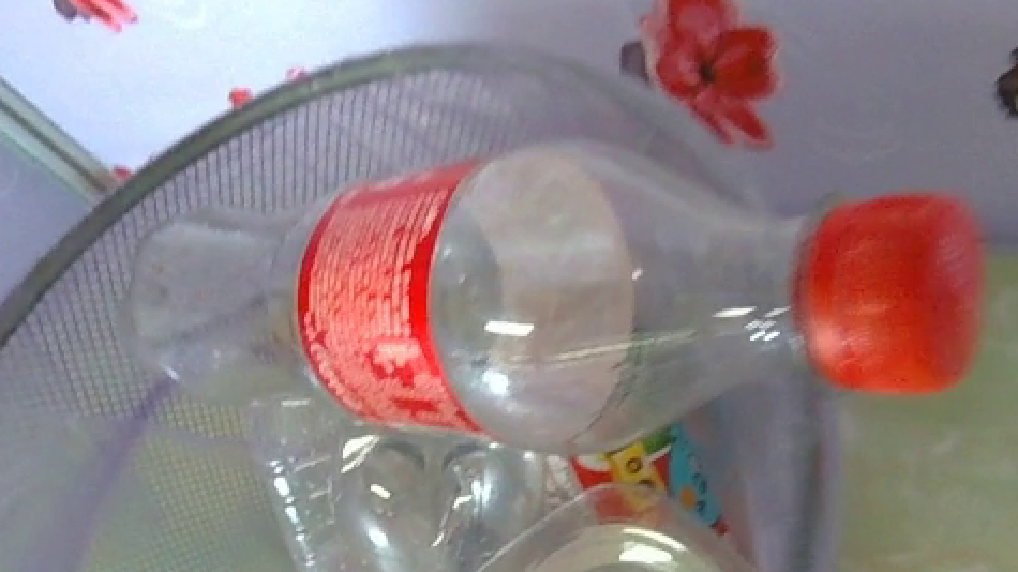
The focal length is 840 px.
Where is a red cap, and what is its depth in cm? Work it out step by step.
Location: (890, 273)
Opposite edges: (889, 196), (889, 393)
Apparent size = 393 - 196 = 197 px
Physical size ≈ 2.9 cm
Depth = focal length × physical size / apparent size = 840 × 2.9 / 197 = 12.4 cm
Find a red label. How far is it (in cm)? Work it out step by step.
Location: (367, 258)
Opposite edges: (386, 183), (386, 423)
Apparent size = 423 - 183 = 240 px
Physical size ≈ 5.1 cm
Depth = focal length × physical size / apparent size = 840 × 5.1 / 240 = 17.9 cm
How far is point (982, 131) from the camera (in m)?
0.407
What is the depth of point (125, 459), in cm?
29.9
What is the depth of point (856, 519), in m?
0.411
